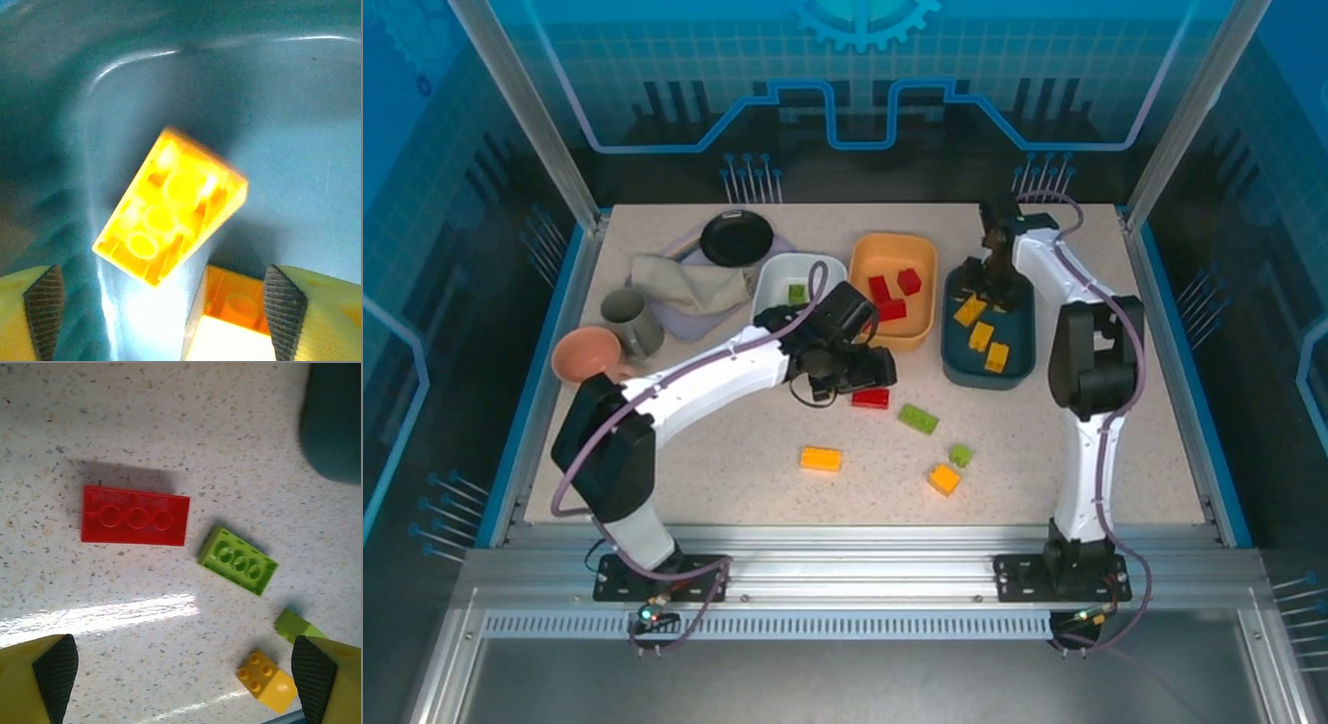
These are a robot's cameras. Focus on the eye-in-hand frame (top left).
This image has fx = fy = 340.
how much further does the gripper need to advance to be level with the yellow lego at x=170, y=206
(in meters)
0.031 m

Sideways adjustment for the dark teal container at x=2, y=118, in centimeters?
4.9 cm left

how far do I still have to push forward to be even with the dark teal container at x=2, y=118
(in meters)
0.029 m

